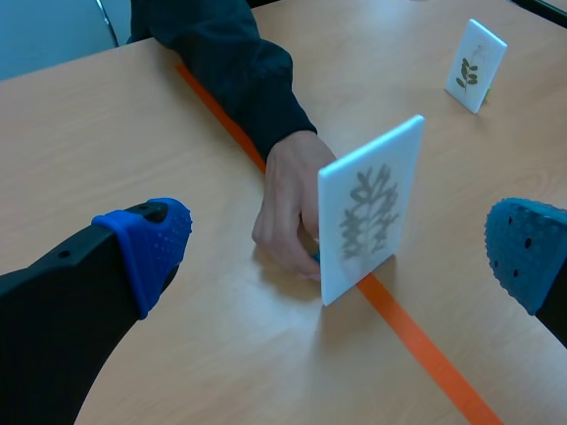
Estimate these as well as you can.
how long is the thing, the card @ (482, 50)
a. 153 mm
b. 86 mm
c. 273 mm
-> b.
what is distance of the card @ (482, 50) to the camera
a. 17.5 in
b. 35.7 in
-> a.
